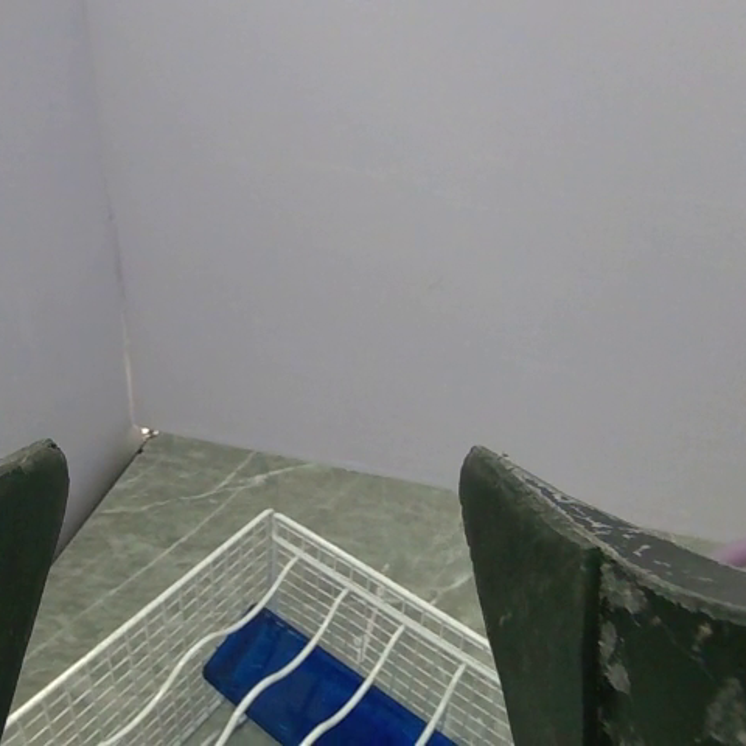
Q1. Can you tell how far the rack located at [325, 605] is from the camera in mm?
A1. 423 millimeters.

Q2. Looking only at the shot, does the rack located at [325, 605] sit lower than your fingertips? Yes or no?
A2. Yes.

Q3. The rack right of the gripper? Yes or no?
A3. Yes.

